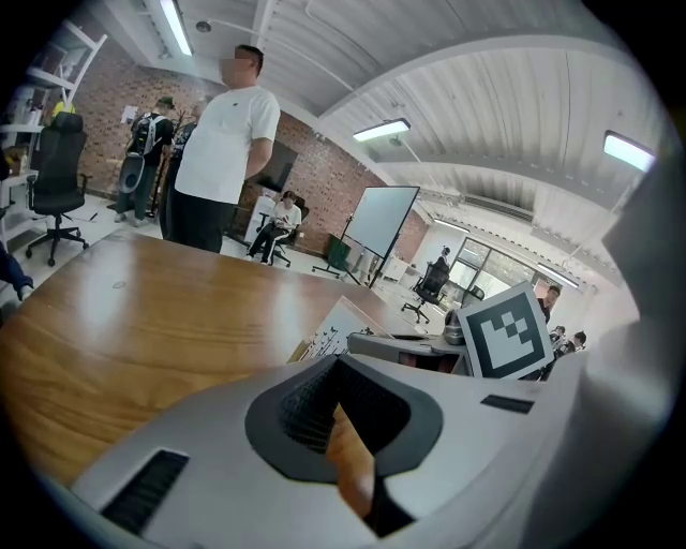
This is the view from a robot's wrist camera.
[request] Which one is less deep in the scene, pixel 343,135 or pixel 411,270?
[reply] pixel 343,135
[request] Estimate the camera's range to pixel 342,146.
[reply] Roughly 2.97 metres.
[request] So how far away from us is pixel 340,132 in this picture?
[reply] 2.80 metres.
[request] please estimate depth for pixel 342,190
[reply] Close to 3.48 metres.
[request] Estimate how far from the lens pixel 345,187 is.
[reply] That's 3.49 metres.
